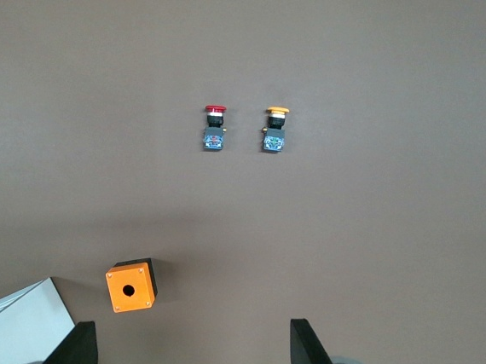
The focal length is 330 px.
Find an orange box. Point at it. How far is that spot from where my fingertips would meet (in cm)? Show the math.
Where the fingertips would meet: pixel (193, 326), depth ≈ 16.4 cm
Orange box: pixel (130, 279), depth ≈ 59.6 cm
Forward = object depth - fingertip depth = 59.6 - 16.4 = 43.2 cm
Right of the fingertips ≈ -14.2 cm
Down from the fingertips ≈ 7.3 cm
Distance = sqrt(forward^2 + right^2 + down^2) = sqrt(43.2^2 + (-14.2)^2 + 7.3^2) = 46.1 cm
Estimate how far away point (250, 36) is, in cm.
59.0
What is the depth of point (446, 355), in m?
0.668
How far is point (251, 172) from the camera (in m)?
0.626
